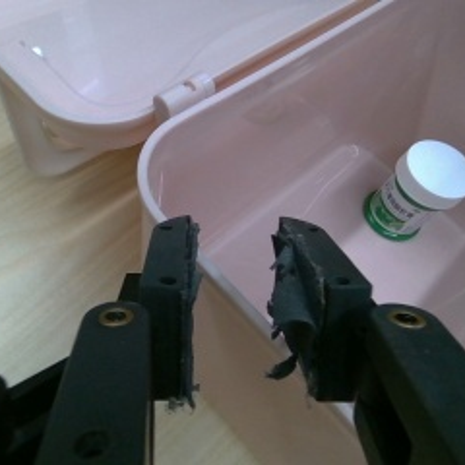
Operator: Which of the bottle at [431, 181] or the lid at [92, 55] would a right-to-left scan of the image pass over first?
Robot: the bottle
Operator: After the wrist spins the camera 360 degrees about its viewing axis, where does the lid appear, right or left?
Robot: left
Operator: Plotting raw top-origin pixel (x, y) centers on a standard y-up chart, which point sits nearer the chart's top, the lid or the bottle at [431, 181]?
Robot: the bottle
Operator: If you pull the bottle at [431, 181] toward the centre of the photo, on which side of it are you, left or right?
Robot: left
